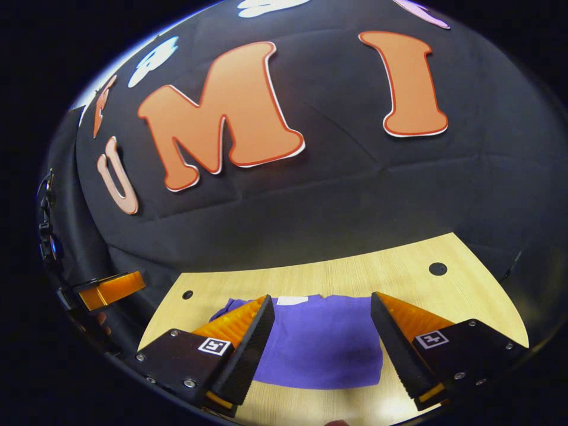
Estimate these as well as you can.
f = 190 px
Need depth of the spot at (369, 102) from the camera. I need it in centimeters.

I'd estimate 25.7 cm.

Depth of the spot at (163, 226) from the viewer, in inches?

Close to 20.4 in.

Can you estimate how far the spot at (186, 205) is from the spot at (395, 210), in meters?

Roughly 0.534 m.

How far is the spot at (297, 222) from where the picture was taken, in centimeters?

46.4 cm.

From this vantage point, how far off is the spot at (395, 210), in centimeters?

The camera is 41.1 cm from the spot at (395, 210).

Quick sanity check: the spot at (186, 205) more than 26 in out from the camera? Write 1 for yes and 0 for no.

0

